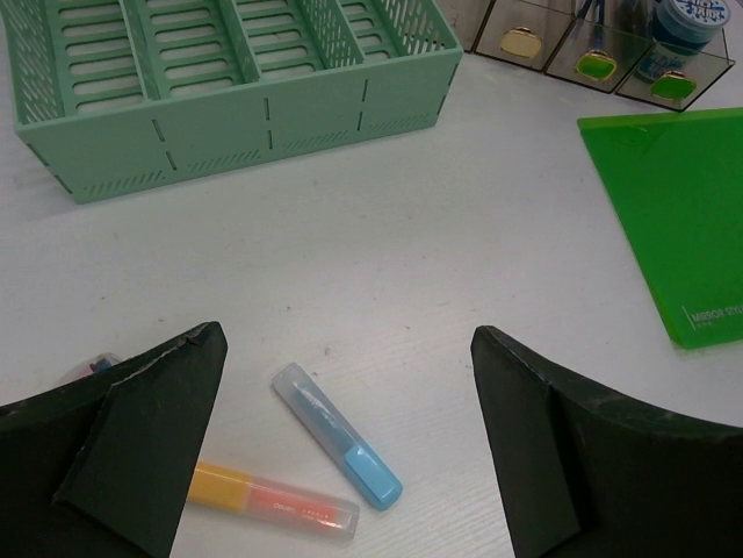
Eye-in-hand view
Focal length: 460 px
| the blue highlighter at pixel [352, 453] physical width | 2.3 centimeters |
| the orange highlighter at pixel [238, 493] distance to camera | 28.9 centimeters |
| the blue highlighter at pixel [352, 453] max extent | 11.7 centimeters |
